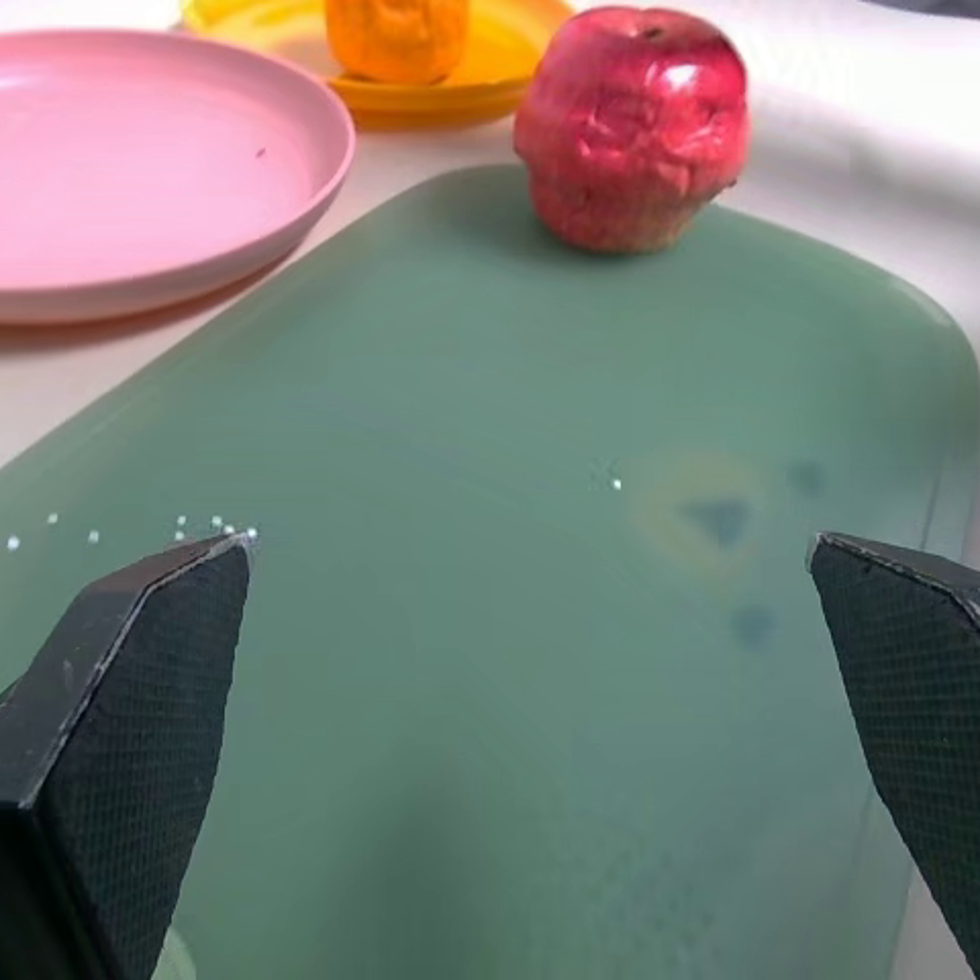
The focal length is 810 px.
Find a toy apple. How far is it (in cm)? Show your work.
Position in the image: (631, 123)
Opposite edges: (513, 129), (750, 129)
Size in the image = 750 - 513 = 237 px
Actual size ≈ 7.8 cm
Depth = focal length · actual size / size in the image = 810 · 7.8 / 237 = 26.7 cm
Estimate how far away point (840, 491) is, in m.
0.211
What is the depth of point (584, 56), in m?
0.251
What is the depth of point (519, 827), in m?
0.145
